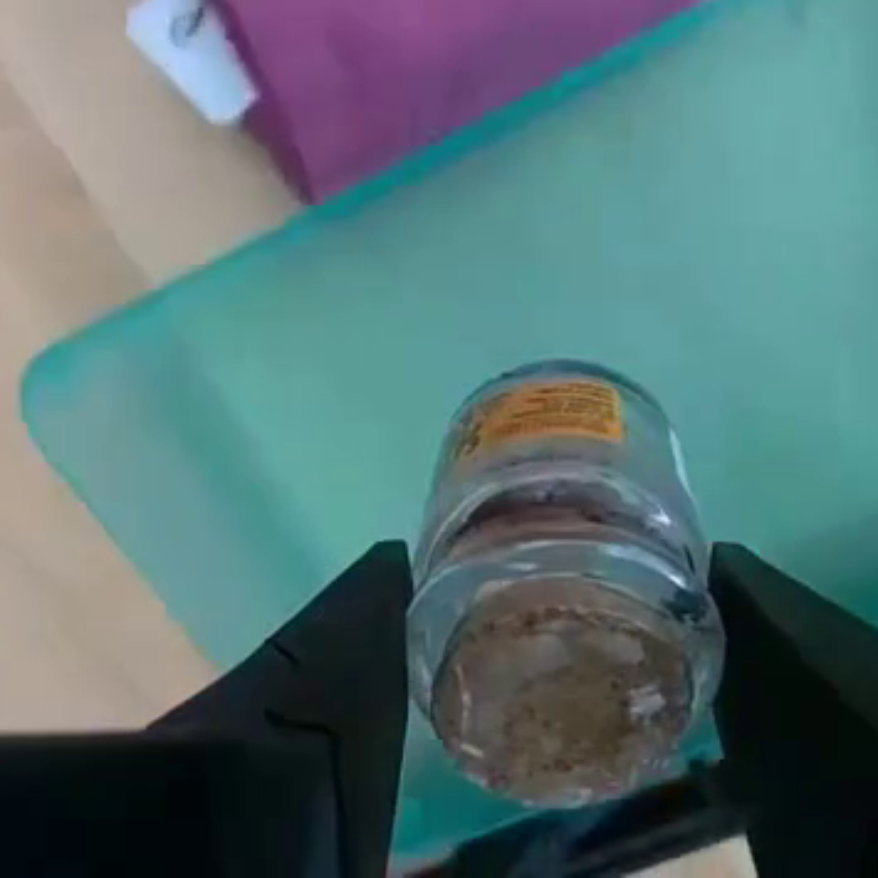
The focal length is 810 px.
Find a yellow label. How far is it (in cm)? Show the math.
Position in the image: (557, 406)
Opposite edges: (465, 424), (620, 407)
Size in the image = √((620 − 465)² + (424 − 407)²) = 156 px
Physical size ≈ 2.2 cm
Depth = focal length × physical size ÷ size in the image = 810 × 2.2 ÷ 156 = 11.4 cm
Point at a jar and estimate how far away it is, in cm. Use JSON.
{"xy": [562, 622], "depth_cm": 8.3}
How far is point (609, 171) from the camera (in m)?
0.233
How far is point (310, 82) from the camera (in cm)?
16.7
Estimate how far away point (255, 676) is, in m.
0.067
